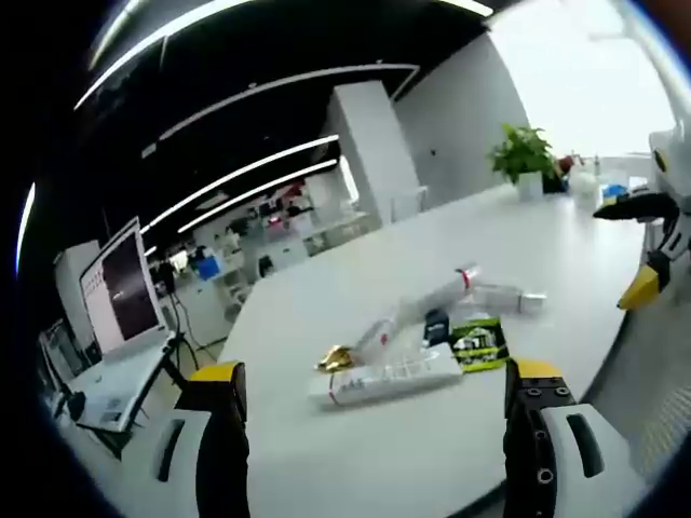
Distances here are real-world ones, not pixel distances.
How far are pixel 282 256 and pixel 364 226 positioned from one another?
1.409 meters

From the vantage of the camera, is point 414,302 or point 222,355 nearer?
point 414,302

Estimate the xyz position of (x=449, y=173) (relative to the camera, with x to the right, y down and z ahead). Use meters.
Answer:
(1.115, -1.268, 2.815)

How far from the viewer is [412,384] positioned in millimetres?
233

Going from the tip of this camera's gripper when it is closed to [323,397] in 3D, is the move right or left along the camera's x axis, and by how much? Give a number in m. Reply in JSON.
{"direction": "left", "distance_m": 0.053}

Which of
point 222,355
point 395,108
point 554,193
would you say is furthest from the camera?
point 395,108

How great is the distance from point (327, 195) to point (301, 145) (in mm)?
1237

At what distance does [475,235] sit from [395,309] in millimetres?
430

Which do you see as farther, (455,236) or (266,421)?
(455,236)

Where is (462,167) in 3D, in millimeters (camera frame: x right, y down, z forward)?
(1217, -1264, 2582)

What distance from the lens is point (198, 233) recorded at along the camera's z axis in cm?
403.7

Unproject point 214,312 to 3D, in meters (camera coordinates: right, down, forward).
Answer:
(-1.764, 0.533, 2.154)

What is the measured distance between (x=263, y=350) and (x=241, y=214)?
4.781m

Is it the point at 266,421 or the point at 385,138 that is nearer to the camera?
the point at 266,421

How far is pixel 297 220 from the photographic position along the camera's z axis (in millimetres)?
2952

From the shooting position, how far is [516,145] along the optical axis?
772mm

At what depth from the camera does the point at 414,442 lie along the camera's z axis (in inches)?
6.76

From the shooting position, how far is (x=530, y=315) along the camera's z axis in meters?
0.267

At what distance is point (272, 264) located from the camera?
2339mm

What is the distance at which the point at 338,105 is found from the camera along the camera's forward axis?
2.348 m

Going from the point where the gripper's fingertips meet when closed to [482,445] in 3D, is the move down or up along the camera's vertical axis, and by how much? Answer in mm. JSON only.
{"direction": "down", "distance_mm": 113}

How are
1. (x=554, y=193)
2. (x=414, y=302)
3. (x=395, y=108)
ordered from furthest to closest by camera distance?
(x=395, y=108)
(x=554, y=193)
(x=414, y=302)

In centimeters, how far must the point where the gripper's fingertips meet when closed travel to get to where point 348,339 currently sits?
27.6

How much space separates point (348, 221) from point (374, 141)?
106.2 cm

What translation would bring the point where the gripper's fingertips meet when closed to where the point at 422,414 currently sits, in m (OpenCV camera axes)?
(0.061, 0.108, 0.078)

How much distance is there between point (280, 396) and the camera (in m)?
0.288

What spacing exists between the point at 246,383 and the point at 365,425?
10.00 inches
